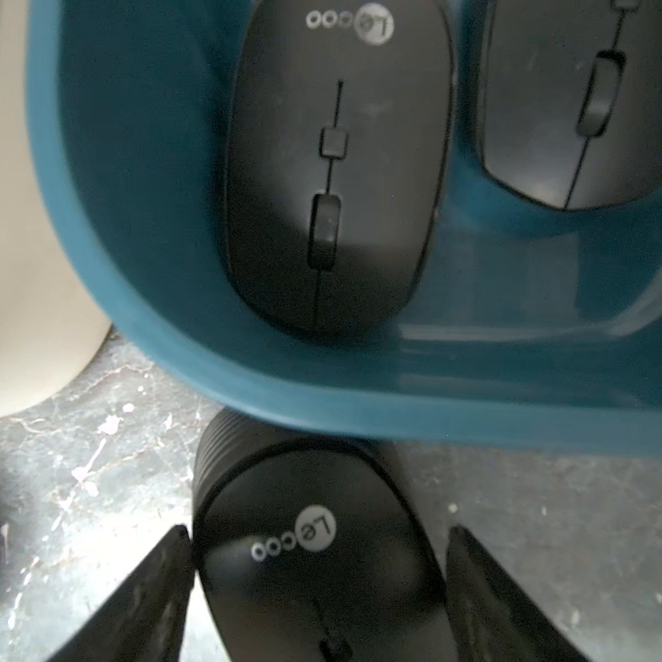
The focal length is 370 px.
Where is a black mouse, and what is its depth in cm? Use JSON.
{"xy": [345, 74], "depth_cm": 8.6}
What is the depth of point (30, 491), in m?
0.121
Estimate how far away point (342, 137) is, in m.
0.087
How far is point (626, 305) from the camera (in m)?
0.107
